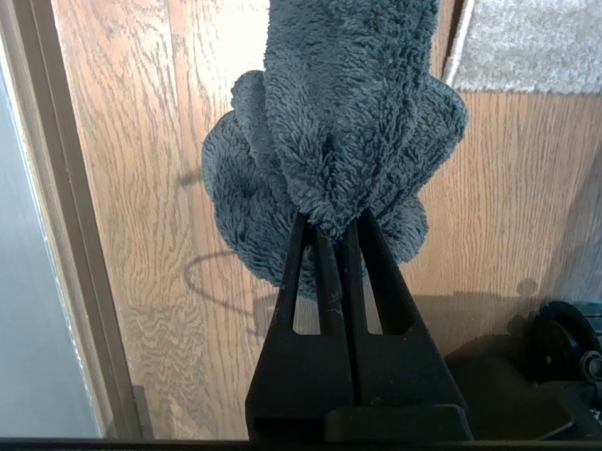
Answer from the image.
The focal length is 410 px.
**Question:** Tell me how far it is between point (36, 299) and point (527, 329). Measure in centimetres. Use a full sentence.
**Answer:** A string stretched from point (36, 299) to point (527, 329) would measure 64.3 cm.

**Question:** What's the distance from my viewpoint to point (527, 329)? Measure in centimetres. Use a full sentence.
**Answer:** The depth of point (527, 329) is 59.5 cm.

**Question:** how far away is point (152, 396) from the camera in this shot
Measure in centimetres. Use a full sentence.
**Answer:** The range from the camera to point (152, 396) is 66.0 cm.

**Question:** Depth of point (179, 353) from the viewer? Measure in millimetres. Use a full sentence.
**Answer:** The camera sees point (179, 353) at a depth of 621 mm.

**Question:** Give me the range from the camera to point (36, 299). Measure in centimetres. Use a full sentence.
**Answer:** Point (36, 299) has a depth from the camera of 45.0 cm.

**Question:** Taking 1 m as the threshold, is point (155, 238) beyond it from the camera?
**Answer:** No

